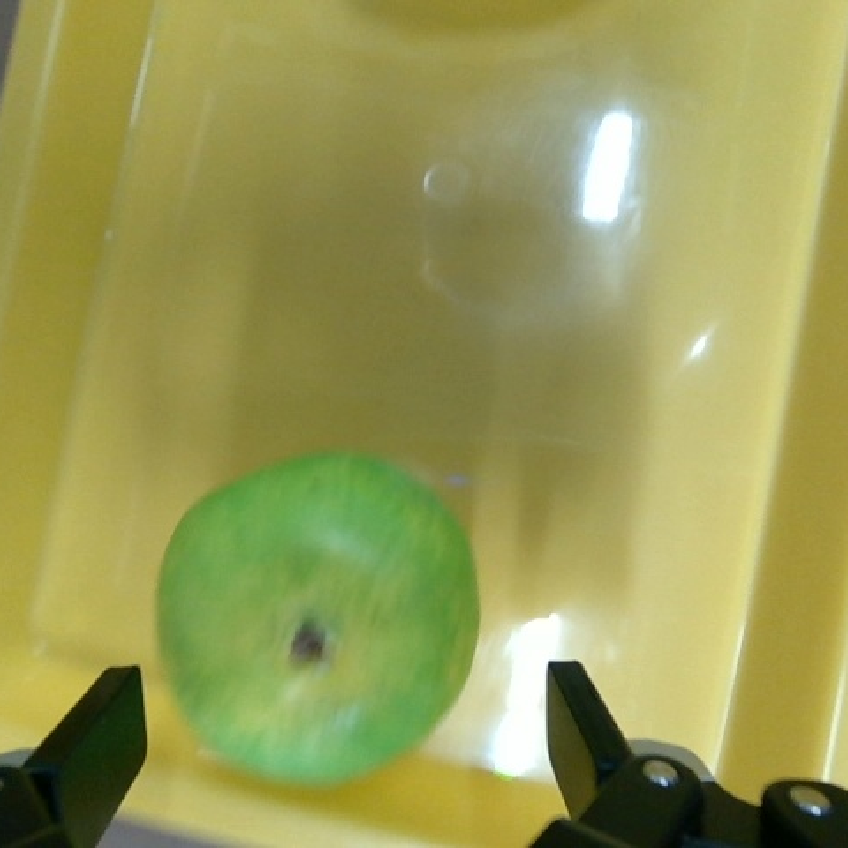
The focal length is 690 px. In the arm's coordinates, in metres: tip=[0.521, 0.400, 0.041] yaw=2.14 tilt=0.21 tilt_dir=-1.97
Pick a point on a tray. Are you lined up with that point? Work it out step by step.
Tray: pixel (820, 444)
Where the gripper would land: (346, 675)
Error right in the picture ≈ 0.124 m
Error up in the picture ≈ 0.055 m
Picture right, in the arm's axes = (cos(yaw), sin(yaw)) = (cos(2.14), sin(2.14)) = (-0.539, 0.842)
Picture up, in the arm's axes = (-sin(yaw), cos(yaw)) = (-0.842, -0.539)
Move = error right · picture right + error up · picture up = 0.124 · (-0.539, 0.842) + 0.055 · (-0.842, -0.539) = (-0.113, 0.075) m
Target = tip + move = (0.521, 0.400) + (-0.113, 0.075) = (0.408, 0.475) m
Distance to move = √((-0.113)² + 0.075²) = 0.136 m
Lined up (within 0.02 m)? 0.136 ≥ 0.02, so no
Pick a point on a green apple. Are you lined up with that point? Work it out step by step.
Green apple: pixel (320, 615)
Where the gripper would land: (346, 675)
Error right in the picture ≈ 0.000 m
Error up in the picture ≈ 0.020 m
Picture right, in the arm's axes = (cos(yaw), sin(yaw)) = (cos(2.14), sin(2.14)) = (-0.539, 0.842)
Picture up, in the arm's axes = (-sin(yaw), cos(yaw)) = (-0.842, -0.539)
Move = error right · picture right + error up · picture up = 0.000 · (-0.539, 0.842) + 0.020 · (-0.842, -0.539) = (-0.017, -0.011) m
Target = tip + move = (0.521, 0.400) + (-0.017, -0.011) = (0.504, 0.389) m
Distance to move = √((-0.017)² + (-0.011)²) = 0.02025 m
Lined up (within 0.02 m)? 0.02025 ≥ 0.02, so no
